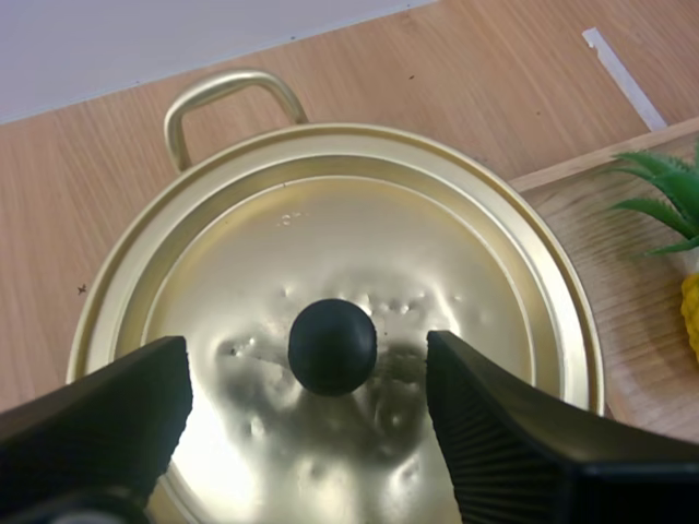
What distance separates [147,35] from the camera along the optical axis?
0.27 metres

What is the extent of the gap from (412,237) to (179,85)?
19.4cm

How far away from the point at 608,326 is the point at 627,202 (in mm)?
62

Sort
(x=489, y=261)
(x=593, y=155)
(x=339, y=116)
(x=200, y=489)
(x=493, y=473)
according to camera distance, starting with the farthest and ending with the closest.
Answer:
(x=339, y=116) > (x=593, y=155) > (x=489, y=261) > (x=200, y=489) > (x=493, y=473)

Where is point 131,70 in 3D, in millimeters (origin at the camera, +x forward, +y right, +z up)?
(262, -140, 119)

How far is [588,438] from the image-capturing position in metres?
0.06

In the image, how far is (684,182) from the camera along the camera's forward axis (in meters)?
0.18

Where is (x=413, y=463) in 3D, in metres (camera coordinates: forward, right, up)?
(0.127, 0.017, -0.061)

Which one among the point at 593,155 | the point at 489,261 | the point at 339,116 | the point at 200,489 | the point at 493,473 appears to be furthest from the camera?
the point at 339,116

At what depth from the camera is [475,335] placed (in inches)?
5.56

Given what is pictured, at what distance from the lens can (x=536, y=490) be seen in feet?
0.20

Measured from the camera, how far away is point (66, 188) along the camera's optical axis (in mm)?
235

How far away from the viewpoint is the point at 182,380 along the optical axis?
0.12 meters

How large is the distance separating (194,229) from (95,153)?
0.450 ft

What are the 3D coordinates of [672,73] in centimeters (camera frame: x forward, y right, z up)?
(27.4, 20.5, 12.2)

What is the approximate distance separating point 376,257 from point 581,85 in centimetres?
21.2

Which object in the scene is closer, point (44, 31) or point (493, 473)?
point (493, 473)

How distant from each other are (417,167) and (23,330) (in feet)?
0.68

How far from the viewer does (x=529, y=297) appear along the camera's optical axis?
0.480ft

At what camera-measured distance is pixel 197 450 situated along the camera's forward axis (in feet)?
0.43

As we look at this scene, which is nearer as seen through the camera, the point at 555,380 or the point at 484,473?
the point at 484,473

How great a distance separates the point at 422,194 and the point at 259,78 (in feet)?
0.24

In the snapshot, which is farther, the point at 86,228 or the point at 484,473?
the point at 86,228
